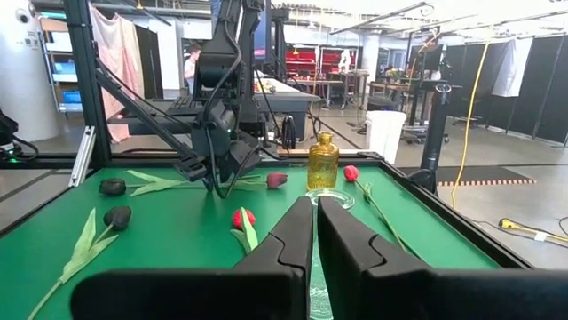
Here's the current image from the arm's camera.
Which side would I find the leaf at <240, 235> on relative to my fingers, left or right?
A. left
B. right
A
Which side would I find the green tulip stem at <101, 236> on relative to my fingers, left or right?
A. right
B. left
B
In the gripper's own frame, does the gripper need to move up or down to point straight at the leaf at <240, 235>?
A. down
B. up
A
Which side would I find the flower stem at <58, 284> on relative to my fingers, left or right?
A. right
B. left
B
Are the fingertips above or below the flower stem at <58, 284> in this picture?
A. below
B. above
B
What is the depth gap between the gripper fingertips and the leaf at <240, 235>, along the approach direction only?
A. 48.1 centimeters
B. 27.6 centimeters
B
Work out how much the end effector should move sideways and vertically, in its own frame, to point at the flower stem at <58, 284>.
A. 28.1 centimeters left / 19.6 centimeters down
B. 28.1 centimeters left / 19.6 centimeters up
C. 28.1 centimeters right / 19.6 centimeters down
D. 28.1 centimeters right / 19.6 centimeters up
A
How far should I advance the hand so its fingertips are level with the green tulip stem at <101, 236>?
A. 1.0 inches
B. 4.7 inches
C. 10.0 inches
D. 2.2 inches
C
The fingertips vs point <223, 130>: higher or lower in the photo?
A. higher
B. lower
B
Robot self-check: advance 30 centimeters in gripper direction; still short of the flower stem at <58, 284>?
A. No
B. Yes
A
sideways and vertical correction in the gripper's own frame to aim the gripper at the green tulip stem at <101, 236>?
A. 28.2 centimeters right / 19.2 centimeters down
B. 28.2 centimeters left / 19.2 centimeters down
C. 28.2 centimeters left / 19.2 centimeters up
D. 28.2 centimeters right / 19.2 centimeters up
B
